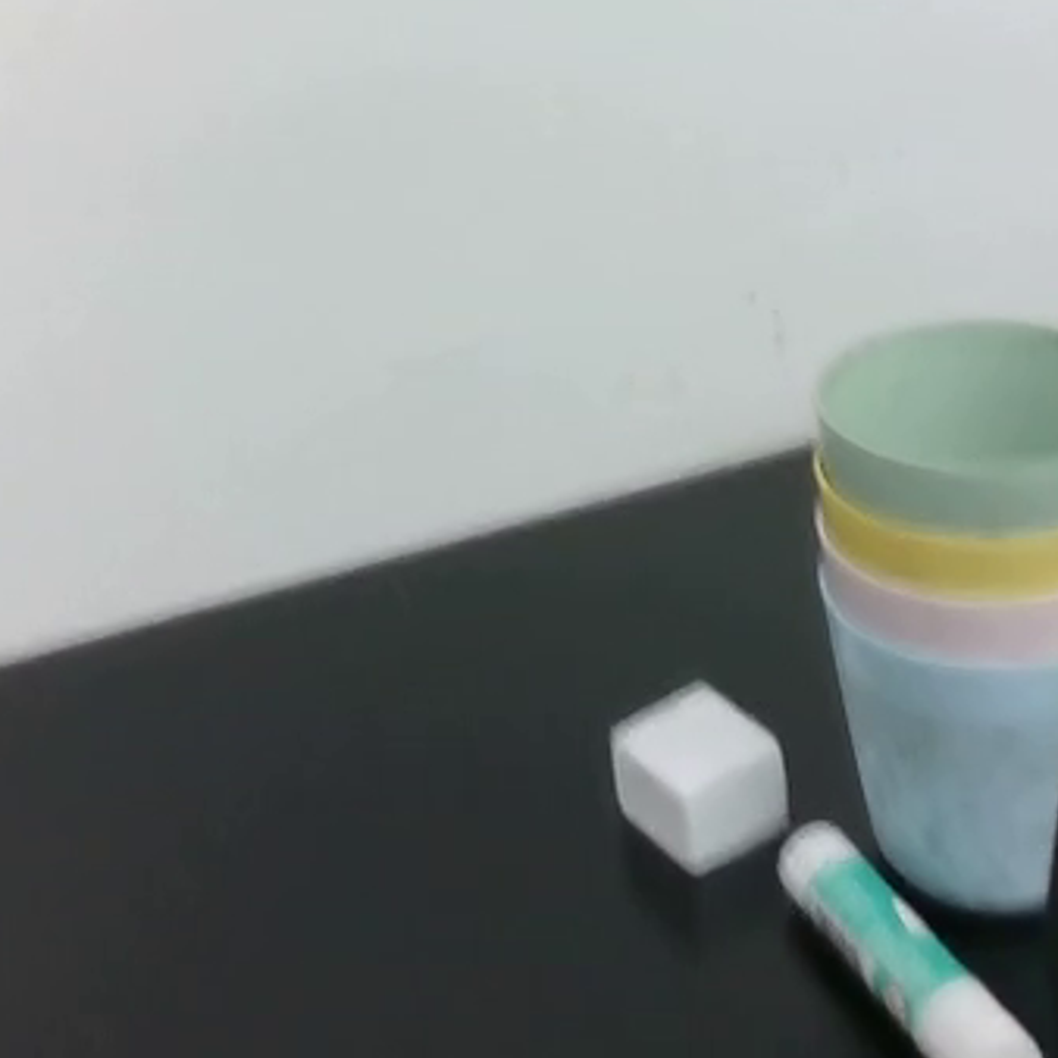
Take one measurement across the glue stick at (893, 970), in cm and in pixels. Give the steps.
True size ~ 2.1 cm
Opposite edges: (870, 992), (935, 932)
Size in pixels = sqrt((935 - 870)**2 + (992 - 932)**2) = 88 px
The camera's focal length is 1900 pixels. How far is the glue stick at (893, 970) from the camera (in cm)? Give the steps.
Distance = focal length * true size / size in pixels = 1900 * 2.1 / 88 = 45.3 cm
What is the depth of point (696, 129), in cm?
68.3
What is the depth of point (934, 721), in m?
0.466
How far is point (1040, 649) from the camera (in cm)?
44.8
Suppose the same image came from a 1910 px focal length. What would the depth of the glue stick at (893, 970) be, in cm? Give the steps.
Distance = focal length * true size / size in pixels = 1910 * 2.1 / 88 = 45.6 cm
